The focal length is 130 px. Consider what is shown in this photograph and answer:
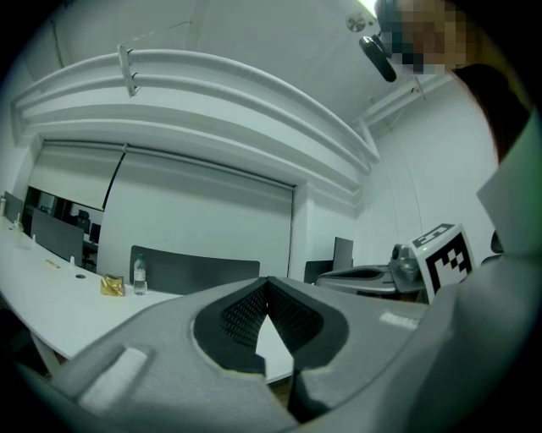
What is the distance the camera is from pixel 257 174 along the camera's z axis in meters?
1.264

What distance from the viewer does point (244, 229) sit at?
1.128 m

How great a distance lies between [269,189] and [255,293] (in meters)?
1.285

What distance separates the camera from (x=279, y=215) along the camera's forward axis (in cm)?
131.6

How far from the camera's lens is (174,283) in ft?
1.957

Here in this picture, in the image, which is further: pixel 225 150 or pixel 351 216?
pixel 351 216

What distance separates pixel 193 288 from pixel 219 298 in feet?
2.666

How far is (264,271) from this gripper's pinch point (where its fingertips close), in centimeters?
113.3

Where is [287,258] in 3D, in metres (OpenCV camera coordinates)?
(0.189, 0.448, 1.265)

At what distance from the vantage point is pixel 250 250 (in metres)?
1.116

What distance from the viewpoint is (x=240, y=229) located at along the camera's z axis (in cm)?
111.6

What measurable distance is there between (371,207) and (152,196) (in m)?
2.553

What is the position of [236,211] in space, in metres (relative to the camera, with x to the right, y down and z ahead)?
(-0.292, -0.036, 1.130)

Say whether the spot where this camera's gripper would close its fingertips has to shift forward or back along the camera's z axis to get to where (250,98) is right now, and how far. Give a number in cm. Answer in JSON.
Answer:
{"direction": "forward", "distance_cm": 59.4}

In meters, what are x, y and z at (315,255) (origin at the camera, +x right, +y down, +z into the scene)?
(0.481, 0.426, 1.247)

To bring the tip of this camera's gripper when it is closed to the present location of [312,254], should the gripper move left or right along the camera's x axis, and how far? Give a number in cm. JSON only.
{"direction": "right", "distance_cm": 39.7}

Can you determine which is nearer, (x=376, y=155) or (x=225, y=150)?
(x=225, y=150)

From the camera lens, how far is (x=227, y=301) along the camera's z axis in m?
0.068

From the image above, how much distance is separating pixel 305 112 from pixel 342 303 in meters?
2.033

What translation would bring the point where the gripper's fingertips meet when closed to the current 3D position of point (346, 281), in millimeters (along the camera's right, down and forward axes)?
(90, 30, 26)

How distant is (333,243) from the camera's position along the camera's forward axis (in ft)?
4.588

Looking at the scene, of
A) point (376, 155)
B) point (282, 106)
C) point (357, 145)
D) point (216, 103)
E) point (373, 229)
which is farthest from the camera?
point (373, 229)

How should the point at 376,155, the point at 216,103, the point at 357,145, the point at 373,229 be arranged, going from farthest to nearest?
the point at 373,229 > the point at 376,155 > the point at 357,145 > the point at 216,103

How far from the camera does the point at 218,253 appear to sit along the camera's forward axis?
39.11 inches

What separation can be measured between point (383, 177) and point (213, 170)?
87.85 inches

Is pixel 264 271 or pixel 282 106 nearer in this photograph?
pixel 264 271

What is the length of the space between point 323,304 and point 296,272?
3.956 feet
